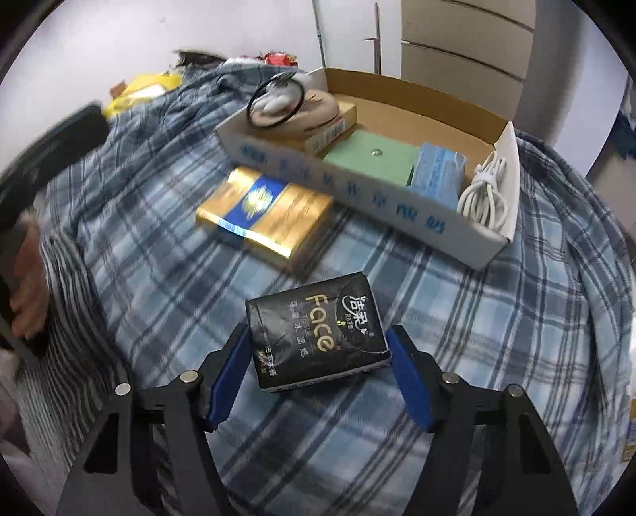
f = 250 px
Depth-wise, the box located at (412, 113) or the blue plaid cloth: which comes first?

blue plaid cloth

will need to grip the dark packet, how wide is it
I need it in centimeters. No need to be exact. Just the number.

6

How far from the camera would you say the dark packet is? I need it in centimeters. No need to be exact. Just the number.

11

